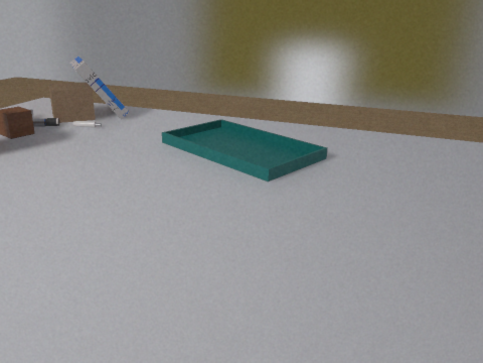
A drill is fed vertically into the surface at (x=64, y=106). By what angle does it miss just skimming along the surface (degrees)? 0°
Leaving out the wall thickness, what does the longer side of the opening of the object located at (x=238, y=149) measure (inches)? 8 in
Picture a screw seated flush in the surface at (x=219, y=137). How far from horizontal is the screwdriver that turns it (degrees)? 90°
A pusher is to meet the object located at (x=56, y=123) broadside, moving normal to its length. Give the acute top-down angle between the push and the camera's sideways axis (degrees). 78°
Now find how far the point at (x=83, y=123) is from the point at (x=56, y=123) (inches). 2 in
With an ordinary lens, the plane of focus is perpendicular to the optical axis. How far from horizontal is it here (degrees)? 68°
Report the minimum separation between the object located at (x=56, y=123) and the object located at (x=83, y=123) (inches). 1 in
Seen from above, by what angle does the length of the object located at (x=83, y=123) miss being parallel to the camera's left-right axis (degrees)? 3°
